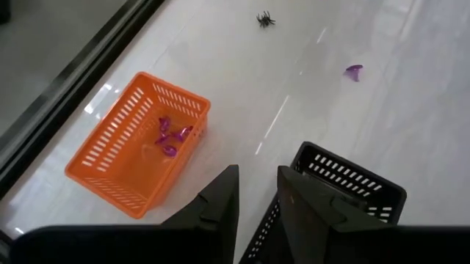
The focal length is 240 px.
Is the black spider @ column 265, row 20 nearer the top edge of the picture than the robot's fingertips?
Yes

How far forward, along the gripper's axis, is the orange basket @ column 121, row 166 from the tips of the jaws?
Around 19.0 centimetres

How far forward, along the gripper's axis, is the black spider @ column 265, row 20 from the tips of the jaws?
Around 33.9 centimetres

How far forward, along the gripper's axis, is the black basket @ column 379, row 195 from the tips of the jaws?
Around 12.1 centimetres

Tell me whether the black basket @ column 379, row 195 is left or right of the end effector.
Right

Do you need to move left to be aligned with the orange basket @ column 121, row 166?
Yes

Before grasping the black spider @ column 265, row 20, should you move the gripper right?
Yes

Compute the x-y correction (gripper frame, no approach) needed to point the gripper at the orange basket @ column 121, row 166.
16.8 centimetres left, 9.5 centimetres down

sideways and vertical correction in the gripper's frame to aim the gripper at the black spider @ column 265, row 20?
3.6 centimetres right, 9.9 centimetres up

